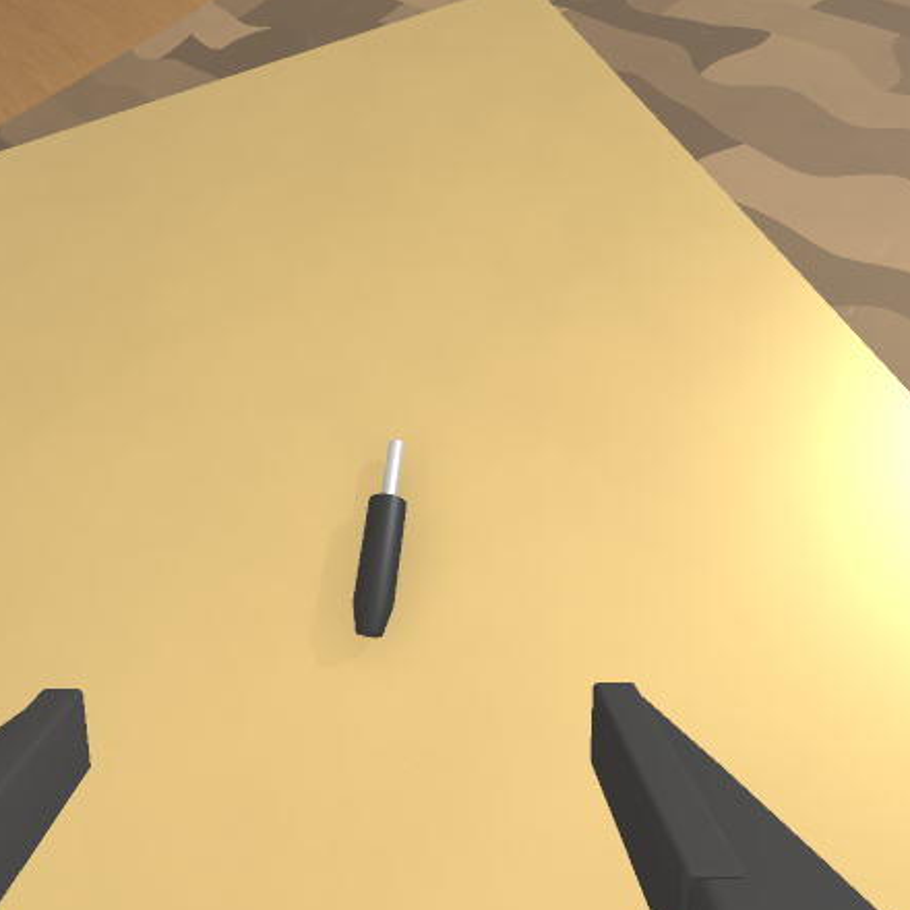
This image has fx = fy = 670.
In this camera frame, is the spot at <286, 859> above or below where the gripper is pointing, i.e. should it move up or down? Answer: Down
Which one is closer to the fingertips here, the plug or the spot at <766, 538>? Answer: The plug
how should the end effector move to reach the spot at <331, 315>, relative to itself Answer: 0.015 m to the left / 0.052 m up / 0.138 m forward
From the jaws, how far left or right is the spot at <286, 859>? Answer: 0.016 m to the left
Along the gripper's forward direction, how far do the fingertips have left to the spot at <286, 859>? Answer: Approx. 0.039 m
